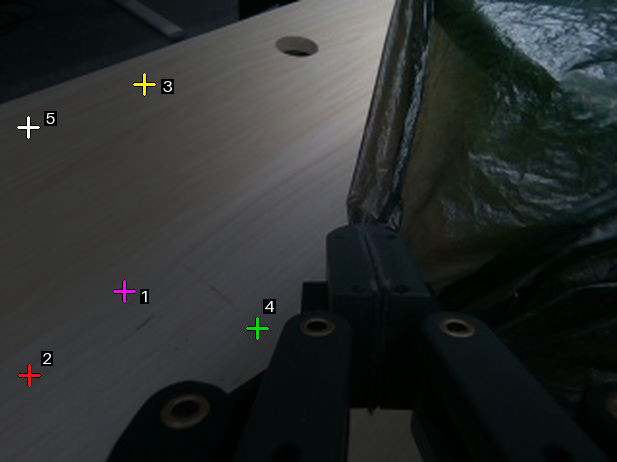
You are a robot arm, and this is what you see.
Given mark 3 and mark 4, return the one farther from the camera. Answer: mark 3
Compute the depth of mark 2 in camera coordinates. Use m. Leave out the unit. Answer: 0.224
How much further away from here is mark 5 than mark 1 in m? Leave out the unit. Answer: 0.088
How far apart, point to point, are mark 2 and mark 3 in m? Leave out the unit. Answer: 0.285
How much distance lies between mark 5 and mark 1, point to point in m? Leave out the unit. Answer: 0.192
